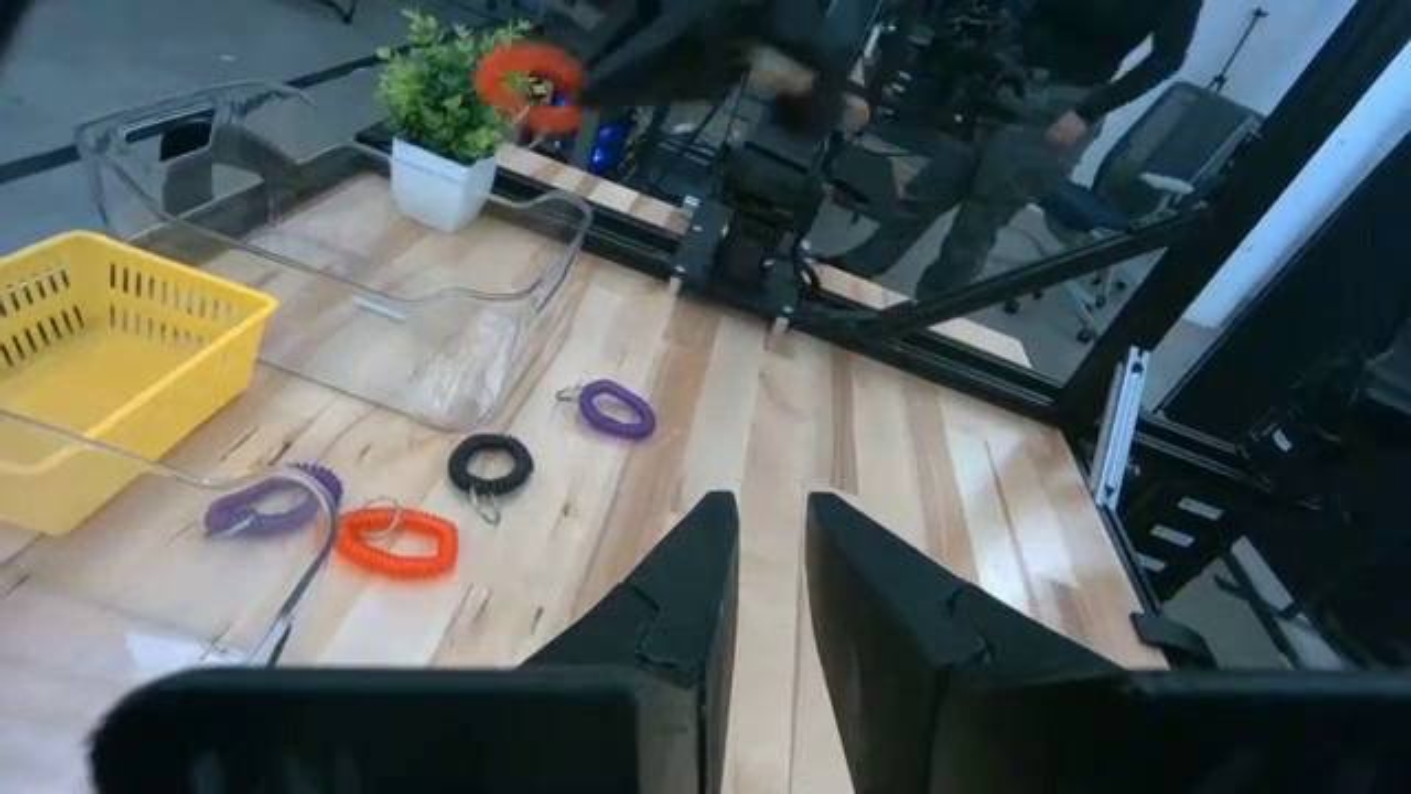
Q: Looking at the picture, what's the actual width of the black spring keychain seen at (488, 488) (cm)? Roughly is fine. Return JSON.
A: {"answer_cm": 5}
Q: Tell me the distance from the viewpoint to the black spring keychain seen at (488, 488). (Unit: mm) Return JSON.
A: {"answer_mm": 417}
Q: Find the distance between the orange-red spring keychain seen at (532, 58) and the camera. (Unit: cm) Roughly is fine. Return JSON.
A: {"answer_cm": 33}
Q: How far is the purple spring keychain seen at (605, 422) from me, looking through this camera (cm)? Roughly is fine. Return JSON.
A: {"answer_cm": 50}
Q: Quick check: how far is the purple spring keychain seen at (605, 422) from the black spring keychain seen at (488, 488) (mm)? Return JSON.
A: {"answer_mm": 105}
